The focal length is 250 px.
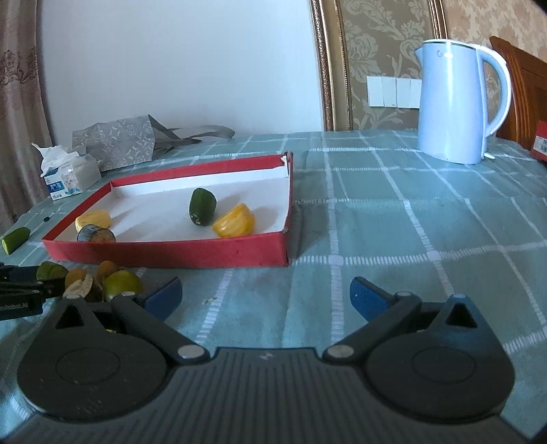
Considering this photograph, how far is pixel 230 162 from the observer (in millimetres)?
364

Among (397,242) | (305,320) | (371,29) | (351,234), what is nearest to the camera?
(305,320)

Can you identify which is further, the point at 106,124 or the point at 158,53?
the point at 158,53

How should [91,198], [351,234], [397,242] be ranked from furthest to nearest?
[91,198]
[351,234]
[397,242]

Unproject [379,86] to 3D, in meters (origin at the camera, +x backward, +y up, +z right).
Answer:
(-0.589, 0.362, 0.315)

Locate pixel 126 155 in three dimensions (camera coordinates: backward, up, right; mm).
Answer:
(-560, 154, -348)

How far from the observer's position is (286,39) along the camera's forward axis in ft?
2.093

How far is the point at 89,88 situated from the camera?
779 mm

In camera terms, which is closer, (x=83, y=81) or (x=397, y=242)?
(x=397, y=242)

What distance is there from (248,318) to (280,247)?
59 mm

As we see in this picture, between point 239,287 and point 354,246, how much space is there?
0.107 meters

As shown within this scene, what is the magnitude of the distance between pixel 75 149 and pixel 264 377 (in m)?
0.693

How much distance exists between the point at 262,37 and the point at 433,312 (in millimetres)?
823

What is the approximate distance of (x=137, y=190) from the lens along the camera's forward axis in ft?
1.284

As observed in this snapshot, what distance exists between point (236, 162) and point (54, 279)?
28.2cm

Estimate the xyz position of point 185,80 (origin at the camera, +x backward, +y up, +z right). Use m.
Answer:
(-0.742, 0.459, -0.268)

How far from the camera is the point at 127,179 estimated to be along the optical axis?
391mm

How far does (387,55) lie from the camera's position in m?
0.541

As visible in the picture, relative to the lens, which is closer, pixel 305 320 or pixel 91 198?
pixel 305 320

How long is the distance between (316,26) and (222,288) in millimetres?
675

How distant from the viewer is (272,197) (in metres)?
0.311

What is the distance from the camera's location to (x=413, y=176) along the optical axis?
331mm

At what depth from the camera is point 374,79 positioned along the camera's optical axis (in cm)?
58.3
